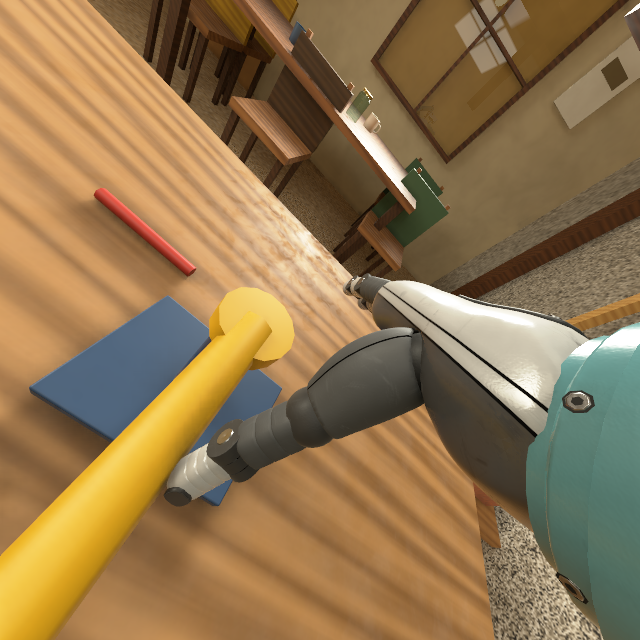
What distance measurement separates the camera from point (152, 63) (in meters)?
1.946

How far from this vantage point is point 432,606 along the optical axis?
0.327 meters

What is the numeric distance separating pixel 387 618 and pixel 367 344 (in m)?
0.388

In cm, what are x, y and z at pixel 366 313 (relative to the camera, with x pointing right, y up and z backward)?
(10.7, 1.5, -57.5)

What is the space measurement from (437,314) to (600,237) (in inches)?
114.87

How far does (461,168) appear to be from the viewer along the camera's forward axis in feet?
9.026

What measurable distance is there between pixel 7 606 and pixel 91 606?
17.4cm

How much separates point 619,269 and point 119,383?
2.628 m

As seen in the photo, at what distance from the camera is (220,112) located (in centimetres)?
226.9

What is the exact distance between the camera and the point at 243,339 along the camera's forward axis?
137 mm

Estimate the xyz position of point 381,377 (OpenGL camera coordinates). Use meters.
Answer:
(0.019, -0.018, -0.079)

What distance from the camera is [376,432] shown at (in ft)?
1.352

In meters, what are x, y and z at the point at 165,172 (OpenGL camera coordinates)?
(-0.237, 0.226, -0.383)

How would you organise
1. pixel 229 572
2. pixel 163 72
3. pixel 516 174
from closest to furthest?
pixel 229 572 < pixel 163 72 < pixel 516 174

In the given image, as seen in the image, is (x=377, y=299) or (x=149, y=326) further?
(x=149, y=326)

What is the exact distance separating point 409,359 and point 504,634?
1671 mm

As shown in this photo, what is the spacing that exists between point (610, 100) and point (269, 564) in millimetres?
3861

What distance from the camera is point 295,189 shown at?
251.2 cm

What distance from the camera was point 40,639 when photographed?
0.062 m

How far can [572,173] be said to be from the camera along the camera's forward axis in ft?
8.210

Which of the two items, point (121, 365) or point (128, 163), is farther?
point (128, 163)

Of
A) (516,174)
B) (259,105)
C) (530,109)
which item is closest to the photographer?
(259,105)

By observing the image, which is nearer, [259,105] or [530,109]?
[259,105]
